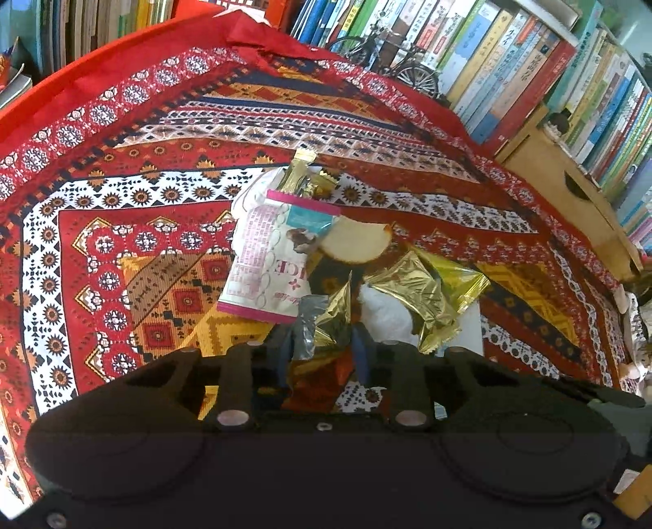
in the picture how much farther away the spot at (x=585, y=261) is than the spot at (x=135, y=42)
a: 3.9 centimeters b: 7.3 centimeters c: 13.7 centimeters d: 25.7 centimeters
c: 13.7 centimeters
How far from the camera would you say the spot at (x=284, y=300) is?
a: 10.8 centimeters b: 30.5 centimeters c: 18.2 centimeters d: 6.4 centimeters
c: 18.2 centimeters
What's the camera depth reading for the spot at (x=560, y=348)?
a: 17.6 centimeters b: 25.8 centimeters
b: 25.8 centimeters
What distance separates the spot at (x=512, y=83) from the camera?
a: 18.2 centimeters b: 32.4 centimeters
b: 32.4 centimeters
depth of the spot at (x=106, y=221)
a: 17.5 centimeters b: 38.2 centimeters c: 8.0 centimeters d: 3.7 centimeters
a: 17.5 centimeters
How far away from the viewer does the spot at (x=531, y=359) sit?
a: 23.5 centimeters b: 33.6 centimeters
a: 23.5 centimeters
Estimate how far the spot at (x=135, y=42) lies from the spot at (x=106, y=221) in the physical scene.
a: 24.1 centimeters b: 38.0 centimeters
a: 24.1 centimeters
